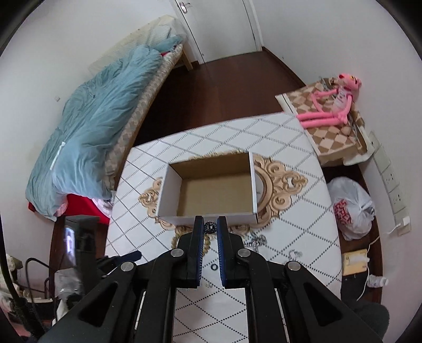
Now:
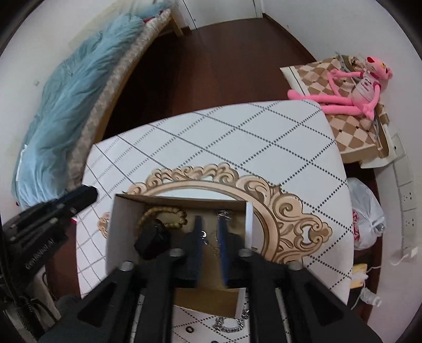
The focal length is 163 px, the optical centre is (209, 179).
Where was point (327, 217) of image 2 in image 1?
[303, 173]
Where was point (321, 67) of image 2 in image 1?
[307, 91]
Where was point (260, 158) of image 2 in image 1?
[257, 146]
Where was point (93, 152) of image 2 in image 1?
[133, 152]
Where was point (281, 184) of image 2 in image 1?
[271, 157]
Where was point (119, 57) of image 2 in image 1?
[146, 85]
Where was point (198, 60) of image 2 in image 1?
[208, 92]
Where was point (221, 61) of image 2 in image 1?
[228, 93]
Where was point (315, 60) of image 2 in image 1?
[304, 86]
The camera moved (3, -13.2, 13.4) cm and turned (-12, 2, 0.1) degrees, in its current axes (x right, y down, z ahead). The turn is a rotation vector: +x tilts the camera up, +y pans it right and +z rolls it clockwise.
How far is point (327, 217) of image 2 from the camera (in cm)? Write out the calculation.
In image 1: (303, 173)
Lens distortion: too large to triangulate
Depth ~ 17.6 cm
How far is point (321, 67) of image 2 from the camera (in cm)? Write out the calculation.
In image 1: (307, 91)
Lens distortion: too large to triangulate
Depth ~ 44.8 cm
